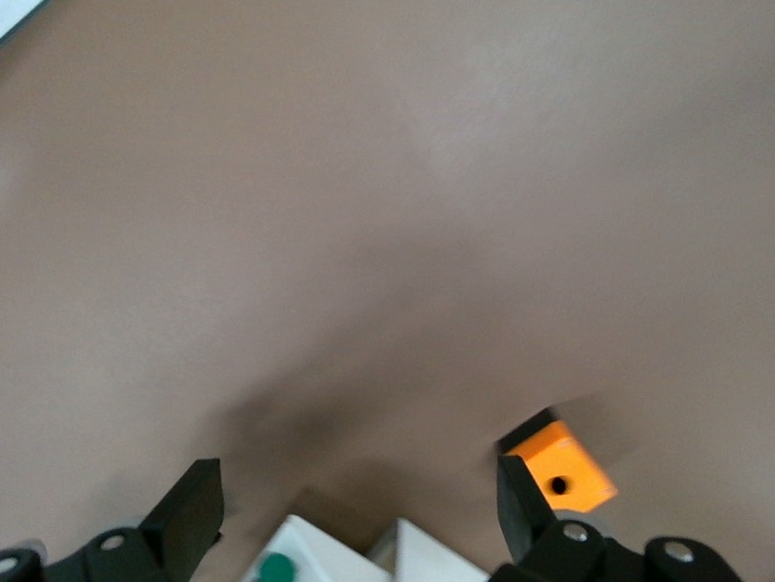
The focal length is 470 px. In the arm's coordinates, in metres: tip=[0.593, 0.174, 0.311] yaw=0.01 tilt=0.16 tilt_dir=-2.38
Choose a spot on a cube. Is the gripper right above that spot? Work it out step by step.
Cube: at (560, 466)
Spot straight below the gripper: (412, 282)
Error right in the image ≈ 0.142 m
Error up in the image ≈ -0.164 m
Image right, in the arm's axes = (cos(yaw), sin(yaw)) = (cos(0.01), sin(0.01)) = (1.000, 0.010)
Image up, in the arm's axes = (-sin(yaw), cos(yaw)) = (-0.010, 1.000)
Move = error right × image right + error up × image up = 0.142 × (1.000, 0.010) + (-0.164) × (-0.010, 1.000) = (0.144, -0.163) m
Target = tip + move = (0.593, 0.174) + (0.144, -0.163) = (0.737, 0.011) m
Length of the move = √(0.144² + (-0.163)²) = 0.217 m
Lined up (within 0.02 m)? 0.217 ≥ 0.02, so no
